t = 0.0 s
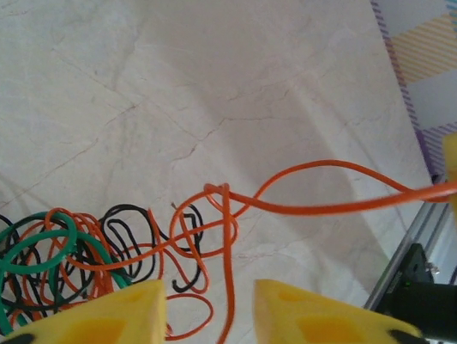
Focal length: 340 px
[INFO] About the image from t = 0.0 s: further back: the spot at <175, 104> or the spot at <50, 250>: The spot at <175, 104>
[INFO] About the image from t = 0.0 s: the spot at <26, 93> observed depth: 0.176 m
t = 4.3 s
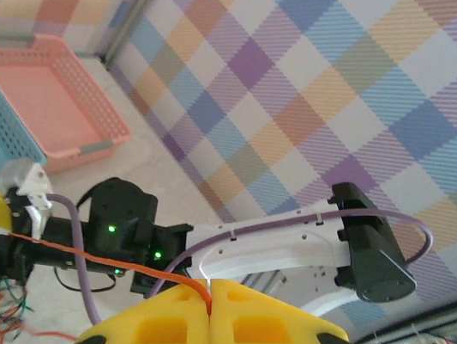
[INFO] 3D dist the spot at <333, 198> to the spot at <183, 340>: 0.342 m
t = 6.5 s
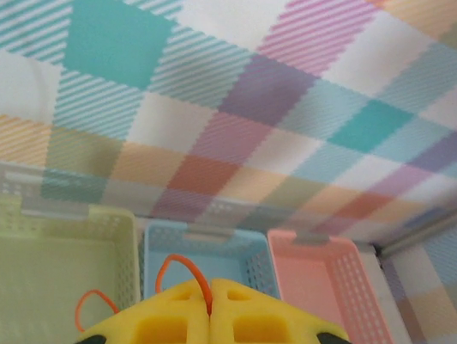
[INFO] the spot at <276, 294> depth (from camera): 0.509 m
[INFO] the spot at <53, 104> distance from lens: 0.358 m
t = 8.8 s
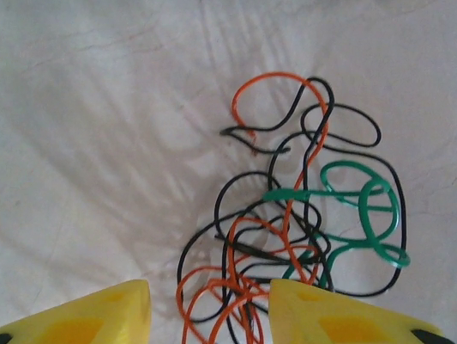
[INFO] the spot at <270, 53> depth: 0.148 m
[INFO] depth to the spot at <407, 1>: 0.189 m
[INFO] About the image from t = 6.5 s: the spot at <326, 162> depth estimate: 0.531 m
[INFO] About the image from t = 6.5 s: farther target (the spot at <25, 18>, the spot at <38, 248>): The spot at <38, 248>
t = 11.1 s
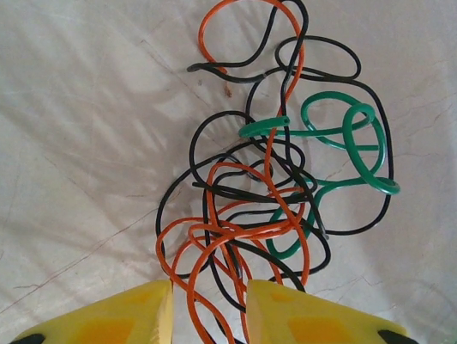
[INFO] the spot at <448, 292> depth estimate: 0.320 m
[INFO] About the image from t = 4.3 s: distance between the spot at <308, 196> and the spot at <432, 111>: 0.309 m
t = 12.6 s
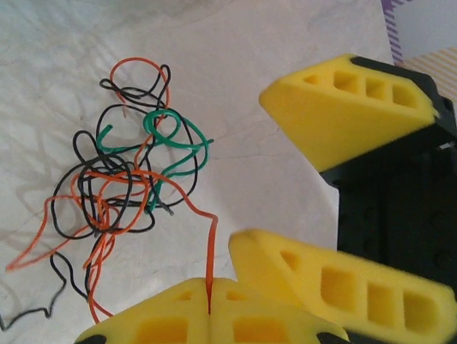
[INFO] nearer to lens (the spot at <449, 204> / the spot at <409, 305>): The spot at <409, 305>
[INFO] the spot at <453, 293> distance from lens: 0.099 m
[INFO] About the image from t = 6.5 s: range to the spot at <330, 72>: 0.382 m
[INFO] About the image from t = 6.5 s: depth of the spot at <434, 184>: 0.645 m
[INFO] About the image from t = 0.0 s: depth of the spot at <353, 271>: 0.373 m
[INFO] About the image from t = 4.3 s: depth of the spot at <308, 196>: 0.823 m
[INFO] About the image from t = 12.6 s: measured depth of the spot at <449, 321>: 0.095 m
